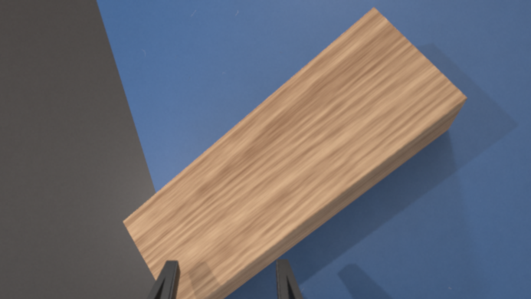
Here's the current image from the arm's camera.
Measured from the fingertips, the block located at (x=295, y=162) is 2 in away.
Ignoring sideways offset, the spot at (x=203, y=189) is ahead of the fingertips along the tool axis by 1 in.
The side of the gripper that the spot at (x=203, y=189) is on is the left.
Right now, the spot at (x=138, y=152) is 4 in from the gripper tips.
